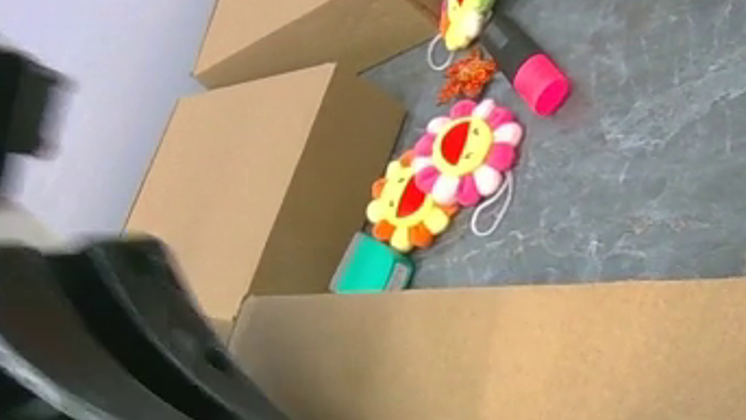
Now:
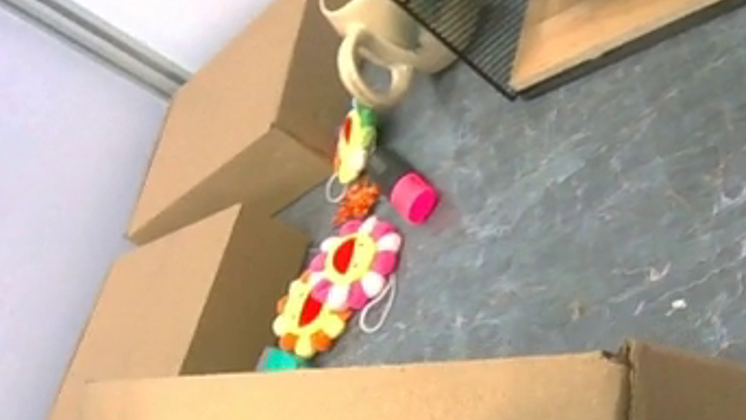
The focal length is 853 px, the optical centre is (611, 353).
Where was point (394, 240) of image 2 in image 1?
[514, 131]
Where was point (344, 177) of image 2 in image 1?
[451, 42]
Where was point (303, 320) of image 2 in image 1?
[402, 210]
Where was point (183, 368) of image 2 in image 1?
[268, 248]
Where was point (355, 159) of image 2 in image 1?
[467, 24]
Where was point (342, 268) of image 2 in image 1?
[452, 157]
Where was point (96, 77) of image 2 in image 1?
out of view
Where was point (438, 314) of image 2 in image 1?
[566, 230]
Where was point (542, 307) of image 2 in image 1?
[703, 250]
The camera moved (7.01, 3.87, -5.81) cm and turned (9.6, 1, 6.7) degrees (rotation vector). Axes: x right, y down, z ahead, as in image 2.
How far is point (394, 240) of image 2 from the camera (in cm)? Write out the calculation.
Match in image 1: (514, 131)
Lens distortion: small
Without the rotation = (514, 131) rotated by (-9.6, -1, -6.7) degrees = (485, 291)
Parallax in x = 485 − 394 = 91 px
Pixels from centre = 485 − 611 = -126 px
Depth = (focal length × move right − pixels from centre × move ahead) / parallax = (853 × 7.01 − (-126) × (-5.81)) / 91 = (5979.53 − 732.06) / 91 = 5247.47 / 91 = 57.7 cm
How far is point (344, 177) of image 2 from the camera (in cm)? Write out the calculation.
Match in image 1: (451, 42)
Lens distortion: small
Without the rotation = (451, 42) rotated by (-9.6, -1, -6.7) degrees = (417, 215)
Parallax in x = 417 − 344 = 73 px
Pixels from centre = 417 − 611 = -194 px
Depth = (focal length × move right − pixels from centre × move ahead) / parallax = (853 × 7.01 − (-194) × (-5.81)) / 73 = (5979.53 − 1127.14) / 73 = 4852.39 / 73 = 66.5 cm
